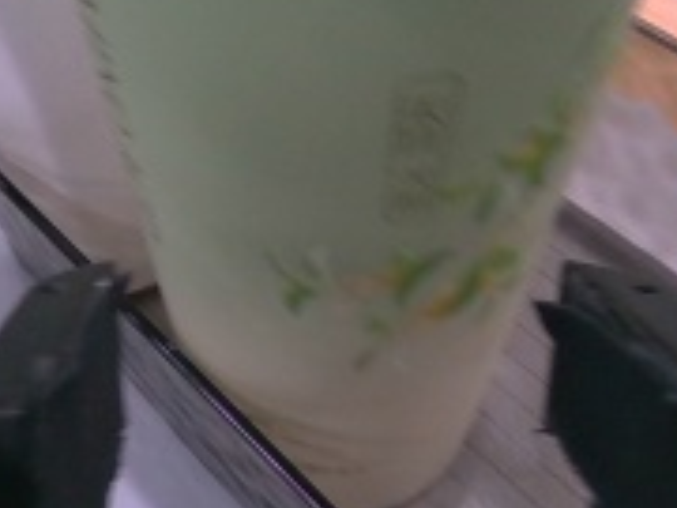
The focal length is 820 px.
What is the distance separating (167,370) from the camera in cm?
17.7

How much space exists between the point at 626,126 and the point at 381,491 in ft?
0.422

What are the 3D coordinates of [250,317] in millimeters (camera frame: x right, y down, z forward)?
(-15, 11, 134)

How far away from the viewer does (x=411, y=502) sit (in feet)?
0.737

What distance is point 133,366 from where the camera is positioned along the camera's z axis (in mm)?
215

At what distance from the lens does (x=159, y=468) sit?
229 millimetres

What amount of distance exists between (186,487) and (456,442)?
77mm

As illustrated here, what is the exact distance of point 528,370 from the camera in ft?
0.812

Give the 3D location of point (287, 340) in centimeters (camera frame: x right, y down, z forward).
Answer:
(-0.9, 1.4, 13.6)

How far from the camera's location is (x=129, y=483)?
0.743 ft

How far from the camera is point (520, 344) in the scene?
25.2 centimetres

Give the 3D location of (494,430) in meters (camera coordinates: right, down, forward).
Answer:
(0.044, 0.051, 0.237)

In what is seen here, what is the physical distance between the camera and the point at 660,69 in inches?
8.88

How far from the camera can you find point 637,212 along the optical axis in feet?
0.871
